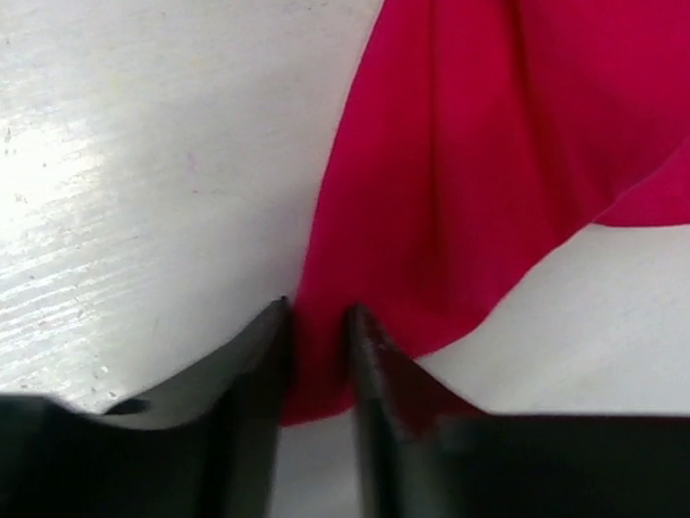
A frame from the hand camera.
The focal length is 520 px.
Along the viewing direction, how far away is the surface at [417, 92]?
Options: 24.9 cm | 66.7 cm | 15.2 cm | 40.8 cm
15.2 cm
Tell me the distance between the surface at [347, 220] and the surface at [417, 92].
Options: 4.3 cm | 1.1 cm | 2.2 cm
4.3 cm
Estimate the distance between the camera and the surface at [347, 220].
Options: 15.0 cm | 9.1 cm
15.0 cm
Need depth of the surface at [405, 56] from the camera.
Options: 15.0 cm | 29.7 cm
15.0 cm
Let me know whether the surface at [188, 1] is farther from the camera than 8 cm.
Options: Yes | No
Yes
